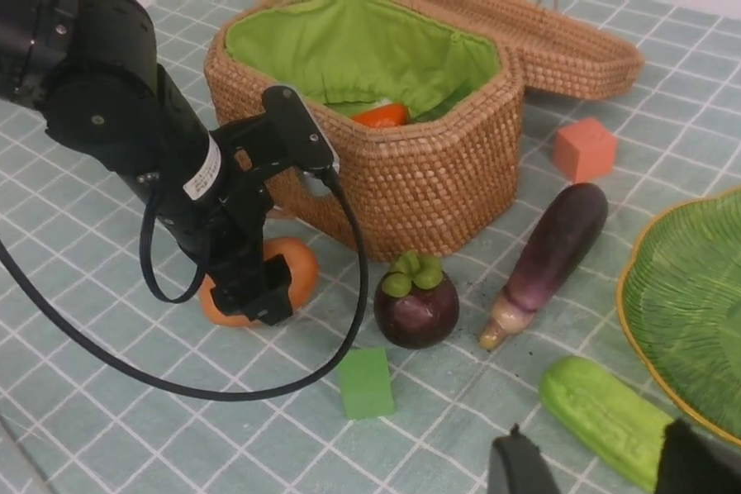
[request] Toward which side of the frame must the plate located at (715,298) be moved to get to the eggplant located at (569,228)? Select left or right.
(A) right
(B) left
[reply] B
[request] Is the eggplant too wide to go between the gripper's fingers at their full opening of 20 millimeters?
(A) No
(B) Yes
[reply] B
